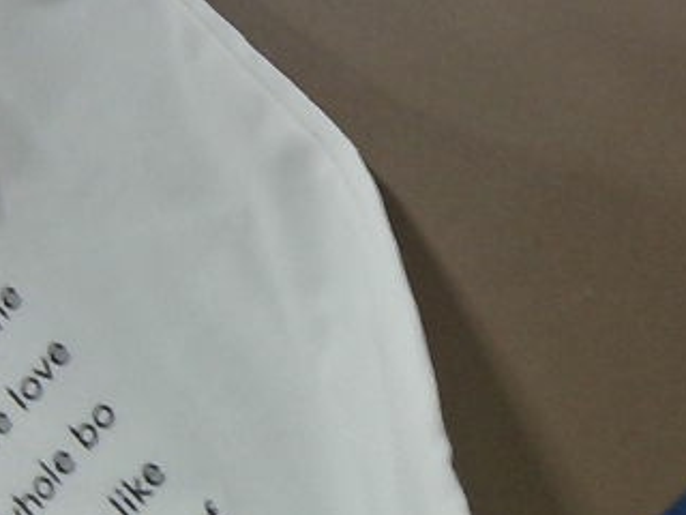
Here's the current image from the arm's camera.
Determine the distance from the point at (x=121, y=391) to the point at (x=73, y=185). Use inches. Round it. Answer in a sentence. A straight line from the point at (x=121, y=391) to the point at (x=73, y=185) would be 2 inches long.
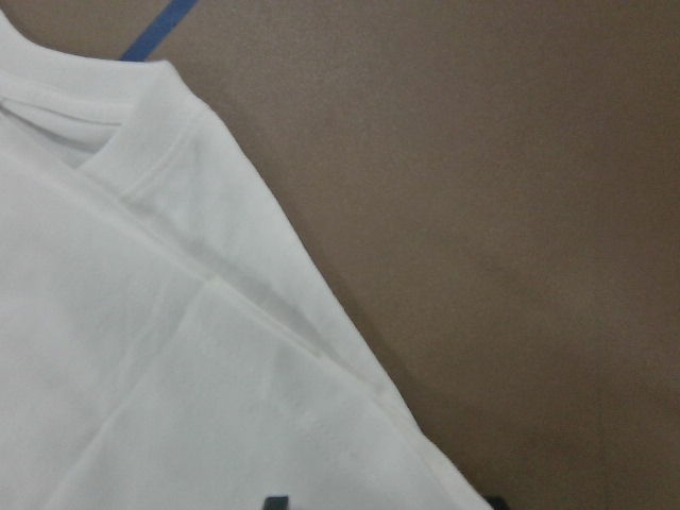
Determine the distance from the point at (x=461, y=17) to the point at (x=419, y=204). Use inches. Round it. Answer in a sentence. A straight line from the point at (x=461, y=17) to the point at (x=419, y=204) would be 3 inches long.
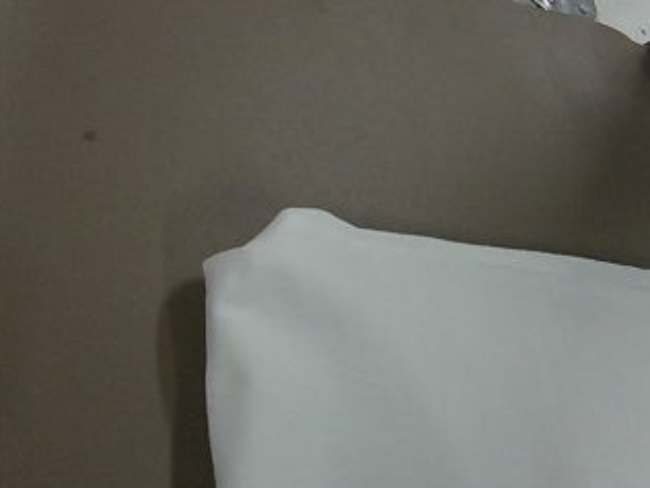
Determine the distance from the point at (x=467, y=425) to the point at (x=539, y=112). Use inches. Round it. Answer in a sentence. A straight line from the point at (x=467, y=425) to the point at (x=539, y=112) would be 6 inches long.
